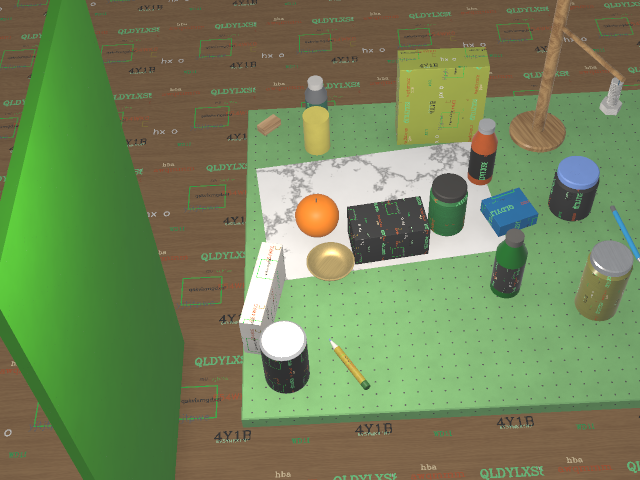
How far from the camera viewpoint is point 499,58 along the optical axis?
331.4 cm

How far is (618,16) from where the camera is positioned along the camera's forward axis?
3.438m

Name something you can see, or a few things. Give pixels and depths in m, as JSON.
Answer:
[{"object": "box", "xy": [388, 230], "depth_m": 1.581}]

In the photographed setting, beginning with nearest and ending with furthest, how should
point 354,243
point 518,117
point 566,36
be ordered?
point 354,243 < point 518,117 < point 566,36

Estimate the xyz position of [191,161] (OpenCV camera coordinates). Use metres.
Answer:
(-0.433, -0.264, 3.046)

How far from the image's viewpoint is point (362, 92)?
3.227 m

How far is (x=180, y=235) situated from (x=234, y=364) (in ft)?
1.683

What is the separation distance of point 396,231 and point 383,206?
62 millimetres

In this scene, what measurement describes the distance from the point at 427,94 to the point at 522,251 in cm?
38.9

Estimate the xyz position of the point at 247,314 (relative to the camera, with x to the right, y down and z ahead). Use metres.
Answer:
(-0.117, 0.120, 1.456)

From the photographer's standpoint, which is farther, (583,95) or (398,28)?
(398,28)

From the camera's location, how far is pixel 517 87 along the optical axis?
3.212 m

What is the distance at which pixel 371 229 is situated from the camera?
1.583 meters

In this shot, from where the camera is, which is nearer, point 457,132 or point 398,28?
point 457,132

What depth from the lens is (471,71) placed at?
1.663 m

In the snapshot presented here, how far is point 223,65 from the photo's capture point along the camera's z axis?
10.987ft

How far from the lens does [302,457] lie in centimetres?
235.9

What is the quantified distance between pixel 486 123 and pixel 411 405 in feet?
1.762
